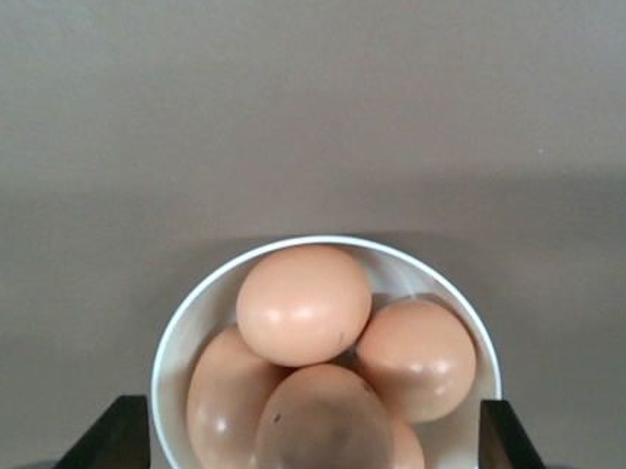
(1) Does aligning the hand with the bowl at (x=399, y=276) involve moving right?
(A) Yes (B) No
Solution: A
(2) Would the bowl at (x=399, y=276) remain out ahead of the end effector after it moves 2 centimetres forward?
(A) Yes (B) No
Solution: A
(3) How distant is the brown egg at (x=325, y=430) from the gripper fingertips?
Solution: 6 millimetres
